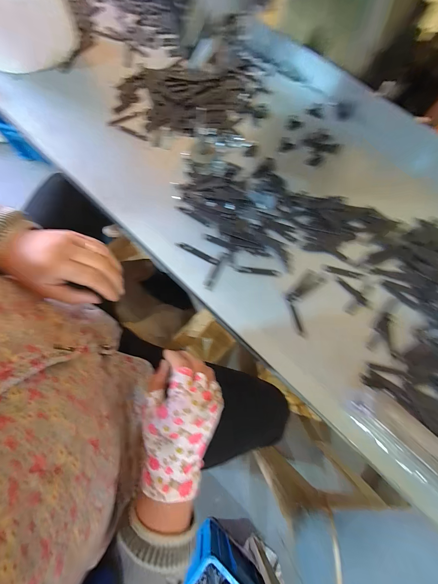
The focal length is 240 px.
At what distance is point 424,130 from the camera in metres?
0.345

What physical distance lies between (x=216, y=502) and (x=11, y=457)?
3.364 feet

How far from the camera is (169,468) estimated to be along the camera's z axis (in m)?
0.238

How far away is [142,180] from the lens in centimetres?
33.8

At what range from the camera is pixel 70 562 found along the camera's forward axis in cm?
17.1

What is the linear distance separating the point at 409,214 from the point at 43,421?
1.566 feet

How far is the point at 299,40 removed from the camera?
0.378 m

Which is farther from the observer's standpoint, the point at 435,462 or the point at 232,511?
the point at 232,511

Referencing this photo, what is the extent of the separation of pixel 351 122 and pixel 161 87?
1.016 ft

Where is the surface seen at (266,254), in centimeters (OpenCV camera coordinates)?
(6.2, -4.9, 31.1)

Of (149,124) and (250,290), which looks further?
(149,124)

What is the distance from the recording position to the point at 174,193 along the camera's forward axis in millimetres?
332

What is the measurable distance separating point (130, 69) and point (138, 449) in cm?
58.9

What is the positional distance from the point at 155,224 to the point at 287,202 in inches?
7.12

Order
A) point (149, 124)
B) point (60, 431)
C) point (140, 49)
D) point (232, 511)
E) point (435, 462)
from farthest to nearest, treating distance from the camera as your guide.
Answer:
point (232, 511) → point (140, 49) → point (149, 124) → point (435, 462) → point (60, 431)

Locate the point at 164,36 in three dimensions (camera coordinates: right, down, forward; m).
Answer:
(-0.096, -0.452, 0.427)

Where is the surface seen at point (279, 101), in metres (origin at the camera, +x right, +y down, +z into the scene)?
(0.099, -0.312, 0.395)

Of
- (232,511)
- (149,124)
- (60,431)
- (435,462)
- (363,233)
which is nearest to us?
(60,431)

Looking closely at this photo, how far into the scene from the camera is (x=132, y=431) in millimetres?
327

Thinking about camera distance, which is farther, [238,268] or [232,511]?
[232,511]

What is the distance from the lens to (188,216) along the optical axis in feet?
1.060

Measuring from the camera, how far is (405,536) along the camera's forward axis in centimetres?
43.9

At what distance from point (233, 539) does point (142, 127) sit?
1.279 m
